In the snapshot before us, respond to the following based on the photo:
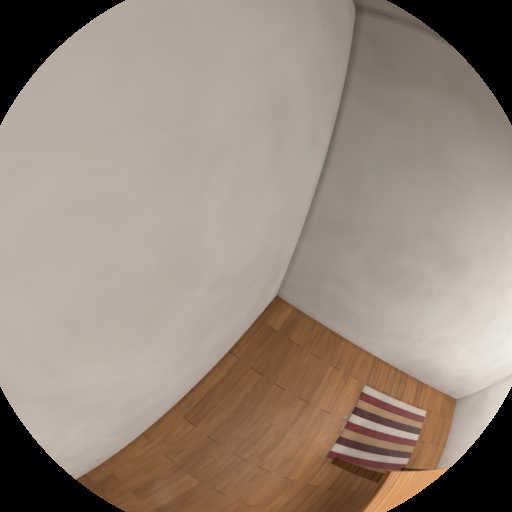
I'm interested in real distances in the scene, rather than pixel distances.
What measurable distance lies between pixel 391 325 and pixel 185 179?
171.4 centimetres

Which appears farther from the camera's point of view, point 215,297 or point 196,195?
point 215,297

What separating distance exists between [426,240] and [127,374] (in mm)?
1503

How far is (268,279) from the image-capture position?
114.9 cm

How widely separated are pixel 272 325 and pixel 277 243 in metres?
1.048

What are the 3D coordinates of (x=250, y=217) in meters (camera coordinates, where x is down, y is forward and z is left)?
(-0.117, 0.517, 0.017)

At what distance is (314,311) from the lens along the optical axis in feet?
5.361

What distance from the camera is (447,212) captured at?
49.9 cm

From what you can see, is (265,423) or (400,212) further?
(265,423)

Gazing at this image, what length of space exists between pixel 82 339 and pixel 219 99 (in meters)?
0.503

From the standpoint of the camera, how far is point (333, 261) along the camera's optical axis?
1196 millimetres

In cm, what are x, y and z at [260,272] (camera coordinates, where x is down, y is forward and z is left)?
(8.7, 90.7, -2.4)

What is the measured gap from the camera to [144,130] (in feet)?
0.493

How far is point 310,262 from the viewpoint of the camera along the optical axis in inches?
52.77

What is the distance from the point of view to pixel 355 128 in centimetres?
62.8

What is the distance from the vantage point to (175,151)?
0.690 ft

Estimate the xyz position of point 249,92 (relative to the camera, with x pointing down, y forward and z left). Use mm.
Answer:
(-320, 232, 13)

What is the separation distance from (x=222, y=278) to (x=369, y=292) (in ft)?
3.751

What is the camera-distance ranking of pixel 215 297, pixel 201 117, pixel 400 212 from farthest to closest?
pixel 400 212, pixel 215 297, pixel 201 117

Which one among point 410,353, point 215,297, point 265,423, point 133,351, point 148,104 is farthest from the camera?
point 410,353

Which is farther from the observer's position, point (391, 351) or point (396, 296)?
point (391, 351)

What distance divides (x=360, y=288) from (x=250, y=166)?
1220 millimetres

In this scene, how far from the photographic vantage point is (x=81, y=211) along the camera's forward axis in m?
0.133
